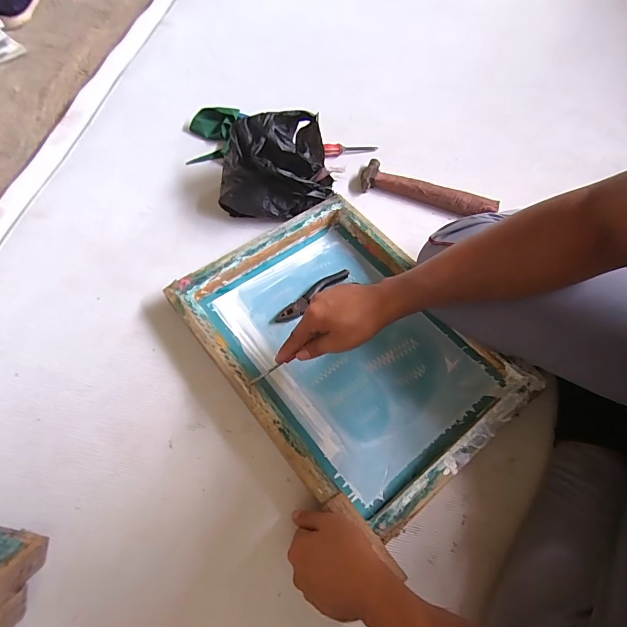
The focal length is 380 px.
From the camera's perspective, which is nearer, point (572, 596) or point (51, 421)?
point (572, 596)

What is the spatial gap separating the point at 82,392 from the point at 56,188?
1.343ft

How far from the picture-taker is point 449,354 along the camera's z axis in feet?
1.955

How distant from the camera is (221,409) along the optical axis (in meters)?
0.542

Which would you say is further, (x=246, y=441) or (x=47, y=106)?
(x=47, y=106)

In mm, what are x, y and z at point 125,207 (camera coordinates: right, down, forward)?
(-340, -193, 692)

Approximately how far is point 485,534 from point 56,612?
0.497 meters

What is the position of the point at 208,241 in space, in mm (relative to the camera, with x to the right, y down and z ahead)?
(-187, -128, 677)

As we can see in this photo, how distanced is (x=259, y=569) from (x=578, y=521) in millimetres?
369

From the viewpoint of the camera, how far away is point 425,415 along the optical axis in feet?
1.808

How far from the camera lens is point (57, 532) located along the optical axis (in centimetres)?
45.0

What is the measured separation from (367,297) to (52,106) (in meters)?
0.869

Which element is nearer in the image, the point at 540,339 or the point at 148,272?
the point at 540,339

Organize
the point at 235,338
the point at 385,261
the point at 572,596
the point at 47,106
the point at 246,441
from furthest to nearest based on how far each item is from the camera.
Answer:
the point at 47,106, the point at 385,261, the point at 235,338, the point at 246,441, the point at 572,596

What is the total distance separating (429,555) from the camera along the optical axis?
46.9 centimetres

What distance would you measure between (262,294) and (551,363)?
0.422 meters

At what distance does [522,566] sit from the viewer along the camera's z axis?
0.410 meters

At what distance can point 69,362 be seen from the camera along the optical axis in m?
0.551

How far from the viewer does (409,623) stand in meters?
0.338

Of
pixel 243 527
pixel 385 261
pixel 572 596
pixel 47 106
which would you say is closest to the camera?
pixel 572 596

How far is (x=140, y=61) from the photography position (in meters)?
0.897

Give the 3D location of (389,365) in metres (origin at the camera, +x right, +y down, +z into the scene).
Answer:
(0.115, 0.079, 0.580)

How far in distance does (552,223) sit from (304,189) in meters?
0.393
